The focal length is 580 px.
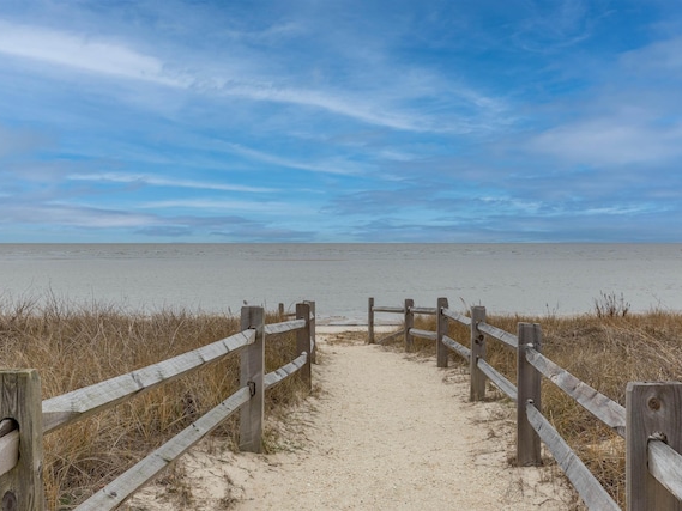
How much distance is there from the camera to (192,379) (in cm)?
576

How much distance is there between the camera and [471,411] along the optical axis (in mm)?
7411

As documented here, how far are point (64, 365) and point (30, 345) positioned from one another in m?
1.72

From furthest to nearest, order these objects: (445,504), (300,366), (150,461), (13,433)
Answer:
(300,366) → (445,504) → (150,461) → (13,433)

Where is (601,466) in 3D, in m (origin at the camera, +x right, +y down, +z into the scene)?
(1.88, 1.53, 4.20)

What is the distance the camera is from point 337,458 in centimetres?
574

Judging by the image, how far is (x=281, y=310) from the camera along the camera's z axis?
12.9 meters

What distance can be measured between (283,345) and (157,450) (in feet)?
16.9

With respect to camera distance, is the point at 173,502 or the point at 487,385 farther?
the point at 487,385

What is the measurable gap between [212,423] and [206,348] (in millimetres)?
602

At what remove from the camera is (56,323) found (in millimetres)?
9178

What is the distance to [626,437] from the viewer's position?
8.67ft

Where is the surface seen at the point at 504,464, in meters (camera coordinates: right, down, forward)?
(1.50, 1.93, 5.33)

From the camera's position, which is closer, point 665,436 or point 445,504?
point 665,436

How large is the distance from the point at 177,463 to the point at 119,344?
10.3ft

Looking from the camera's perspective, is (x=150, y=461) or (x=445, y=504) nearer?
(x=150, y=461)

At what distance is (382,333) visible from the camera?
1611 cm

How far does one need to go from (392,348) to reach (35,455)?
1147cm

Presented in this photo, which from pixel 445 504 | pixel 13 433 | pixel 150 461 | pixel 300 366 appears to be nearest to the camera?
pixel 13 433

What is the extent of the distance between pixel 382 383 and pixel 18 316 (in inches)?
239

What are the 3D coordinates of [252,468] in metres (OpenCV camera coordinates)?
(-0.76, 1.84, 5.04)

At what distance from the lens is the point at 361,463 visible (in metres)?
5.61

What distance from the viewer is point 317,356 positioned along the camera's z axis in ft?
37.3
